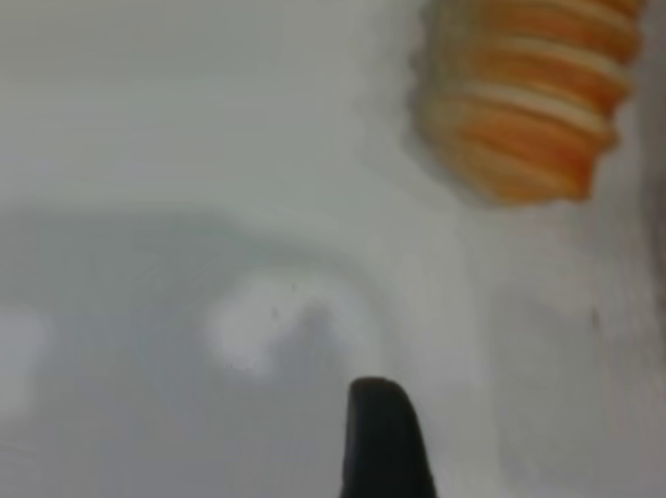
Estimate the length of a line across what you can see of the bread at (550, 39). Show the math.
True size ~ 6.1 cm
Edges: (436, 22), (636, 52)
Size in the image = sqrt((636 - 436)**2 + (52 - 22)**2) = 202 px
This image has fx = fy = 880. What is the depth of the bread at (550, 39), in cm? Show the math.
Depth = focal length * true size / size in the image = 880 * 6.1 / 202 = 26.6 cm
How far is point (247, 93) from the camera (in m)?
0.290
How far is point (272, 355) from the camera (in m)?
0.285
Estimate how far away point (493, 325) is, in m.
0.296
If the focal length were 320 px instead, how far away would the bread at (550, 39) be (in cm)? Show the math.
Depth = focal length * true size / size in the image = 320 * 6.1 / 202 = 9.7 cm
